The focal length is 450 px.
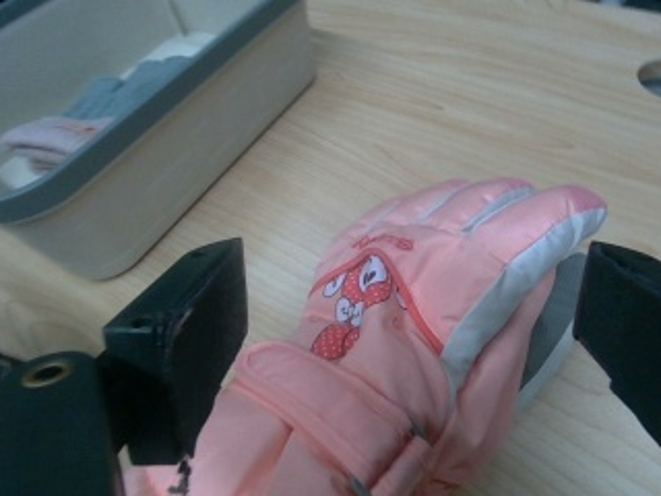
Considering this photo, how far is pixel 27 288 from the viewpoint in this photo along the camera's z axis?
11.93 inches

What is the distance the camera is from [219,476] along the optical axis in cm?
12.6

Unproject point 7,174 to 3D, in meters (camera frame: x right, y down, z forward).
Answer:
(-0.249, -0.057, 0.367)

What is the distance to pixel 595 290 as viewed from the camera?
0.086 m

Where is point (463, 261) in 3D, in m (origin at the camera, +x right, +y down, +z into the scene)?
(0.048, 0.005, 0.158)

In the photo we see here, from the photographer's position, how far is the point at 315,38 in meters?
0.418

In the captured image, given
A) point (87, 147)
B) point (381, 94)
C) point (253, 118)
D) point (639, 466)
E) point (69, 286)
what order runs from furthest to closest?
point (381, 94) → point (253, 118) → point (69, 286) → point (87, 147) → point (639, 466)

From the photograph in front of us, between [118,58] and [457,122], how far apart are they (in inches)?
12.11

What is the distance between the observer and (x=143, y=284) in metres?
0.289

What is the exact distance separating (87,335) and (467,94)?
30.9 centimetres

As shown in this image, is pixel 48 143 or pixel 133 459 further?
pixel 48 143

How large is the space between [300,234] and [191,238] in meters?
0.074

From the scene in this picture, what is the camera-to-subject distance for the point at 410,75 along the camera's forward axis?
0.365 metres

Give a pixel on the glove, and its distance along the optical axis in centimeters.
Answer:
(416, 342), 14.8 centimeters

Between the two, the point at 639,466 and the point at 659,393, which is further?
the point at 639,466

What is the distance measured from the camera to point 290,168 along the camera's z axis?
32.6 cm

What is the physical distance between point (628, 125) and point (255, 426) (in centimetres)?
31.5

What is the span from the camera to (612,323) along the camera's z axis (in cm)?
8.2
